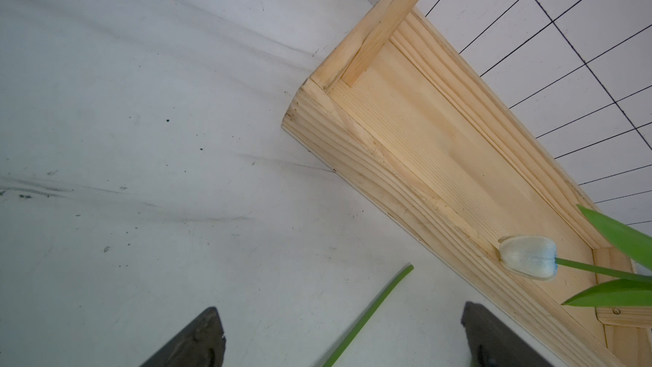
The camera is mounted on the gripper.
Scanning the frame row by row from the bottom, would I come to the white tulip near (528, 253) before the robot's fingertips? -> No.
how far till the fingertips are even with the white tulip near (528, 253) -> 0.089 meters or so.
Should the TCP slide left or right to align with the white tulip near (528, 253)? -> For the white tulip near (528, 253), it's right.
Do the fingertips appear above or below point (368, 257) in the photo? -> In the photo, the fingertips are below point (368, 257).
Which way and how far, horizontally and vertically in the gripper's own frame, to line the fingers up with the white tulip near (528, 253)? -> The gripper should go 0.155 meters right and 0.054 meters down.
